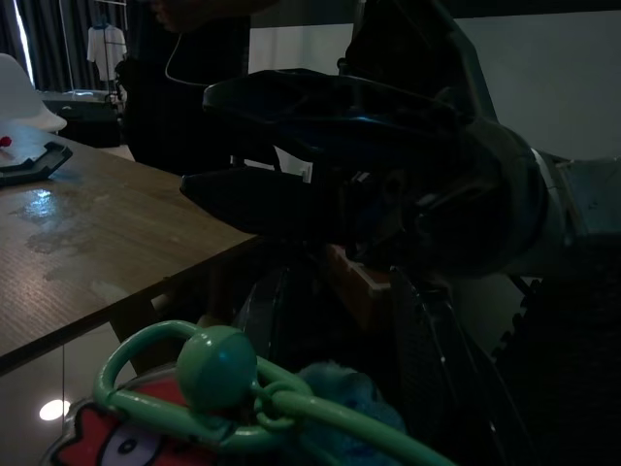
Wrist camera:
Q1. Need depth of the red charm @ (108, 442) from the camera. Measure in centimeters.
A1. 6 cm

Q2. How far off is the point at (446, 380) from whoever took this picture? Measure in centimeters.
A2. 7 cm

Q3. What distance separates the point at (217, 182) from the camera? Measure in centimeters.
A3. 14 cm

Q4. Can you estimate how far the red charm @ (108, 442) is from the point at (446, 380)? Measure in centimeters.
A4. 6 cm

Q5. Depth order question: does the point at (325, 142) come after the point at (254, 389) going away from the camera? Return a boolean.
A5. true

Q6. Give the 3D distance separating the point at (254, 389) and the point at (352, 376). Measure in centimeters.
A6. 3 cm

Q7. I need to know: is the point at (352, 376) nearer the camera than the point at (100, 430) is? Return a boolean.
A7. false

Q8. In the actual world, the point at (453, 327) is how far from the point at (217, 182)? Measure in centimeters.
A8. 10 cm

